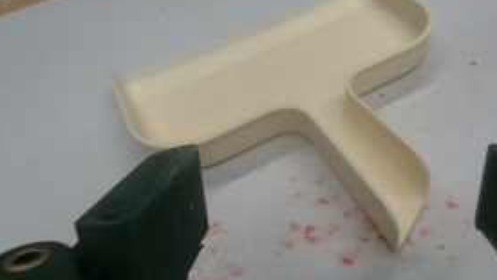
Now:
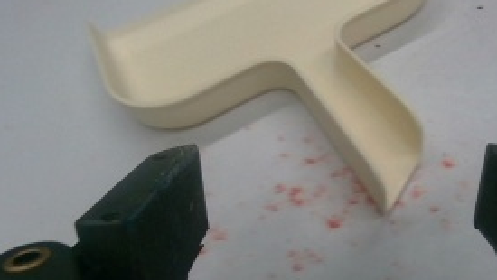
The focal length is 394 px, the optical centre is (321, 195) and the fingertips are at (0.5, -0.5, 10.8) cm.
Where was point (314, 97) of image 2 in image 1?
[326, 140]
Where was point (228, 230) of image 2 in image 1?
[246, 266]
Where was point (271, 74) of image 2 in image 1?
[284, 119]
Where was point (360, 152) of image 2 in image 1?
[371, 189]
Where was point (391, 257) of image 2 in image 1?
out of view
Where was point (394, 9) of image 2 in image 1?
[398, 63]
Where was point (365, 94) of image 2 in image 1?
[373, 139]
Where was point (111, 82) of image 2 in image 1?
[131, 122]
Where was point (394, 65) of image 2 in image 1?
[398, 113]
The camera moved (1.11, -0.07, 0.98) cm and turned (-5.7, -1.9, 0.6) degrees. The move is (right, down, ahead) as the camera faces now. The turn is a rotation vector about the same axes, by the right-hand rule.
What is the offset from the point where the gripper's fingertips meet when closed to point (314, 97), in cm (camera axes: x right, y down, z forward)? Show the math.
Same point in image 1: (326, 140)
Lens distortion: small
With the camera's turn undone = (326, 140) rotated by (5.7, 1.9, -0.6) degrees = (339, 99)
Disparity in x = 339 − 314 = 25 px
Pixels from centre = 339 − 321 = 18 px
Depth = (focal length × move right − pixels from centre × move ahead) ÷ disparity = (394 × 1.11 − 18 × 0.98) ÷ 25 = (437.34 − 17.64) ÷ 25 = 419.7 ÷ 25 = 16.8 cm
Right of the camera = (x − centre x) × depth ÷ focal length = (314 − 321) × 16.8 ÷ 394 = -0.3 cm
Down from the camera = (y − centre y) × depth ÷ focal length = (97 − 195) × 16.8 ÷ 394 = -4.2 cm
Offset = (right, down, depth) − fingertips = (-0.3, -4.2, 16.8) − (0.5, -0.5, 10.8) = (-0.8, -3.7, 6.0) cm
Between the fingers? no
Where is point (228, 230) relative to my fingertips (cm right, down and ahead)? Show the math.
Same point in image 1: (246, 266)
Lens distortion: small
With the camera's turn undone = (246, 266) rotated by (5.7, 1.9, -0.6) degrees = (261, 227)
Disparity in x = 261 − 228 = 33 px
Pixels from centre = 261 − 321 = -60 px
Depth = (focal length × move right − pixels from centre × move ahead) ÷ disparity = (394 × 1.11 − (-60) × 0.98) ÷ 33 = (437.34 − (-58.8)) ÷ 33 = 496.14 ÷ 33 = 15.0 cm
Right of the camera = (x − centre x) × depth ÷ focal length = (228 − 321) × 15.0 ÷ 394 = -3.5 cm
Down from the camera = (y − centre y) × depth ÷ focal length = (230 − 195) × 15.0 ÷ 394 = 1.3 cm
Offset = (right, down, depth) − fingertips = (-3.5, 1.3, 15.0) − (0.5, -0.5, 10.8) = (-4.0, 1.8, 4.2) cm
Between the fingers? no
